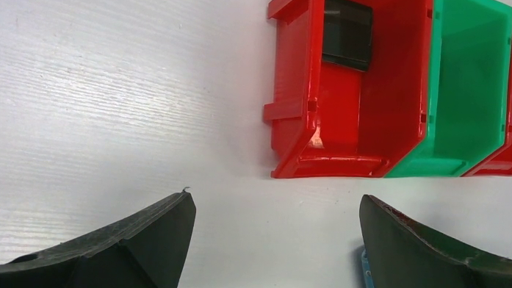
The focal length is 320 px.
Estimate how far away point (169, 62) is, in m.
0.245
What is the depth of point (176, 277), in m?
0.127
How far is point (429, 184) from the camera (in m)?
0.394
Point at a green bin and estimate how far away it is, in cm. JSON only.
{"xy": [472, 19], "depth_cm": 32.6}
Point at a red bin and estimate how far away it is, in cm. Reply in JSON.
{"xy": [344, 114], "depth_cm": 32.4}
